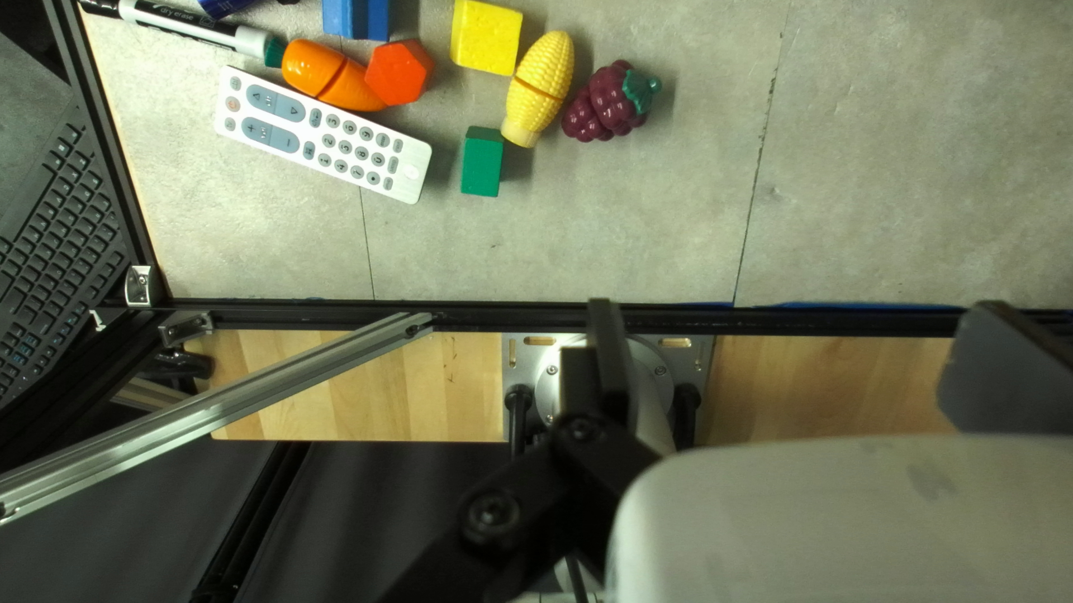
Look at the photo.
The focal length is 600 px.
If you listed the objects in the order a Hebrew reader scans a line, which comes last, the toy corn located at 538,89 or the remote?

the remote

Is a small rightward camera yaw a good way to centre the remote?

no

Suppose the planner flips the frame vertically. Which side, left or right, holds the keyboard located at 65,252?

left

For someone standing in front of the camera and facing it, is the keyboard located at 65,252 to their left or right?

right

